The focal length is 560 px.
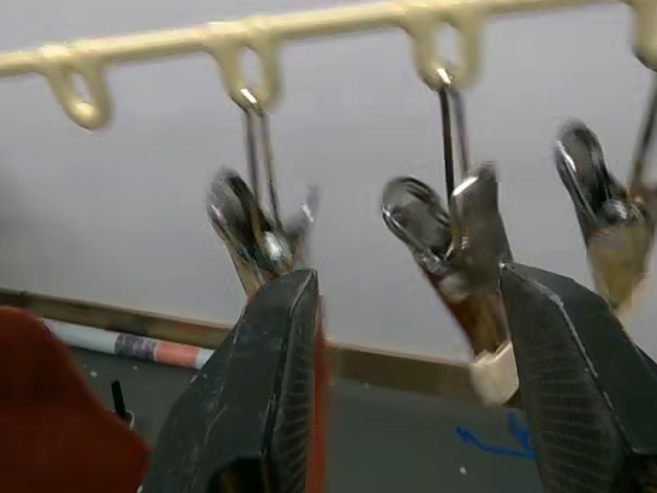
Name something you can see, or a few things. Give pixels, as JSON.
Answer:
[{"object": "clip", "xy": [461, 236]}]

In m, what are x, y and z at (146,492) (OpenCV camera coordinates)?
(-0.019, 0.026, 0.061)

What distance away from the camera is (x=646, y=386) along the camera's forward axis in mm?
65

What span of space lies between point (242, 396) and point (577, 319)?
4.6 cm

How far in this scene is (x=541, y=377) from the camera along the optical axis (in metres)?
0.08

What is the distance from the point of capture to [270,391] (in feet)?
0.22

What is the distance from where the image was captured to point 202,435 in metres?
0.06

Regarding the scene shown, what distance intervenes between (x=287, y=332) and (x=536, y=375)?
40 mm

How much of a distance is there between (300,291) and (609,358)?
0.147ft

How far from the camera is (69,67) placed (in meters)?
0.17

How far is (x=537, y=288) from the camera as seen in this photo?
3.34 inches

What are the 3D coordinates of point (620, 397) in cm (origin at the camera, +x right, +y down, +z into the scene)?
(3.4, 1.8, 6.3)

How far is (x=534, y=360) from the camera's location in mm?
85

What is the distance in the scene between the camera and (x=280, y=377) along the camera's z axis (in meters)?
0.07
